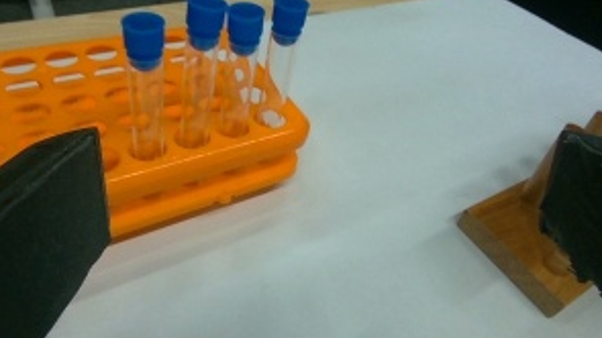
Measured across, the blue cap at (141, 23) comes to 1.4 cm.
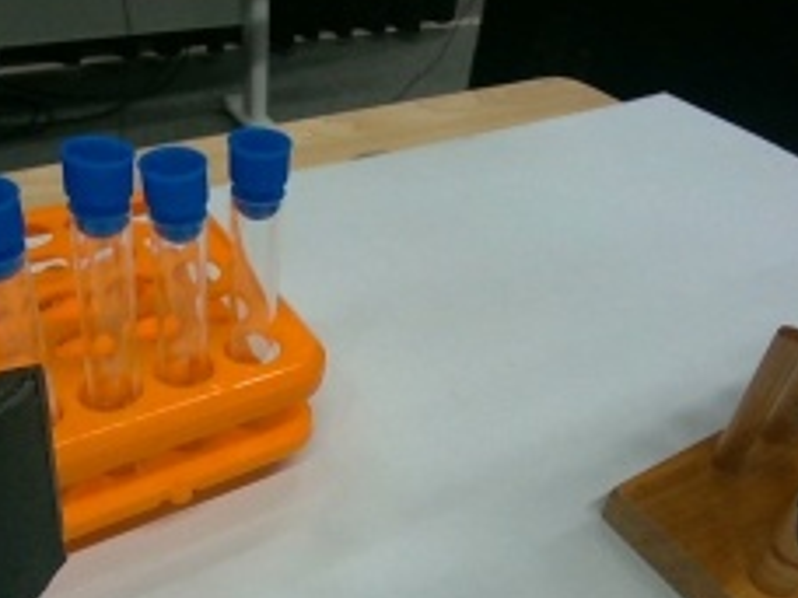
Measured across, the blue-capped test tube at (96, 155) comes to 1.3 cm.
